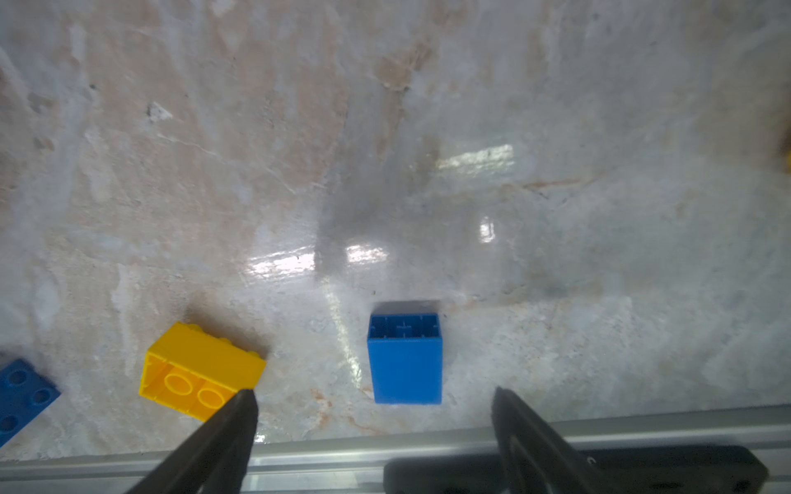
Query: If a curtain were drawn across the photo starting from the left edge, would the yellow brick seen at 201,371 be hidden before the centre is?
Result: Yes.
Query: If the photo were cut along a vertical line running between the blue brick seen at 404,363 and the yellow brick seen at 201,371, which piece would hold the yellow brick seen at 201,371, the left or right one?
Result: Left.
